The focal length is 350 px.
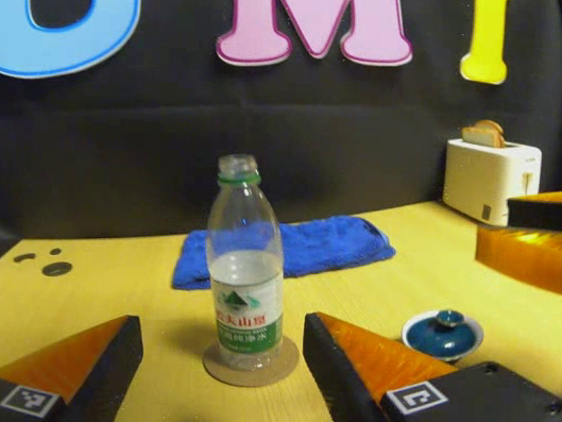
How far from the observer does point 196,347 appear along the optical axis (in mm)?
330

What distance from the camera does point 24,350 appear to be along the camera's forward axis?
27.6 centimetres

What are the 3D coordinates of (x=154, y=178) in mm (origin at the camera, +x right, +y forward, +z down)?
(-198, 515, -56)

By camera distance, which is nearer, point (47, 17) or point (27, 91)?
point (47, 17)

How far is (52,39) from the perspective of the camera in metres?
0.348

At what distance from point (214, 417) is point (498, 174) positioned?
2.013 feet

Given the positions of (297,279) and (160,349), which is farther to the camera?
(297,279)

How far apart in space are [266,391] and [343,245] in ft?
0.997

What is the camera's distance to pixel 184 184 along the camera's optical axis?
1.753ft

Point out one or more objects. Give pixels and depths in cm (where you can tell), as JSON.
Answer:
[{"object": "coaster", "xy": [251, 365], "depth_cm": 29.0}, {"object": "water bottle", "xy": [244, 267]}]

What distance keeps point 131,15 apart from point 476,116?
2.343 ft

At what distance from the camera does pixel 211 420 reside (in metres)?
0.235

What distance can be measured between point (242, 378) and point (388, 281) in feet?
0.833

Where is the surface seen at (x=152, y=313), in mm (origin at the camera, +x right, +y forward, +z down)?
(-149, 384, 146)

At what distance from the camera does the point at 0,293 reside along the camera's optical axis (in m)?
0.368

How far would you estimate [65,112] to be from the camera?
1.370ft

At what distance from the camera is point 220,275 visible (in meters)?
0.250

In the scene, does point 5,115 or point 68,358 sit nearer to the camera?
point 68,358
